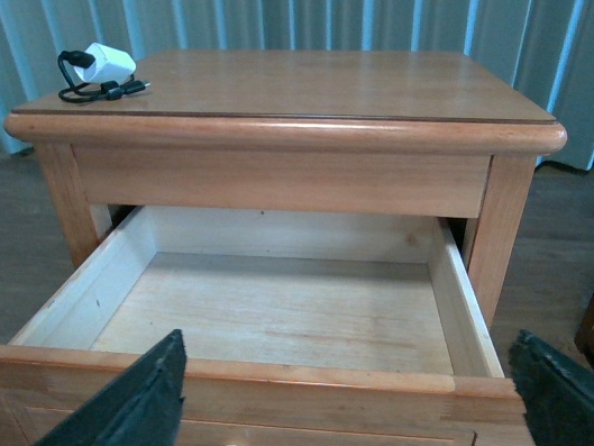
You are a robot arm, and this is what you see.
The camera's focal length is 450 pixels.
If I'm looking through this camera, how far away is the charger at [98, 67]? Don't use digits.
forty-two centimetres

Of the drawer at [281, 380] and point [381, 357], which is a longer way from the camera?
point [381, 357]

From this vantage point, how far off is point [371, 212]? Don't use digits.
forty-one centimetres

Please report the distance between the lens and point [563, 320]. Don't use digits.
ninety centimetres

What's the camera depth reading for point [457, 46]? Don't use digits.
one hundred thirty-nine centimetres

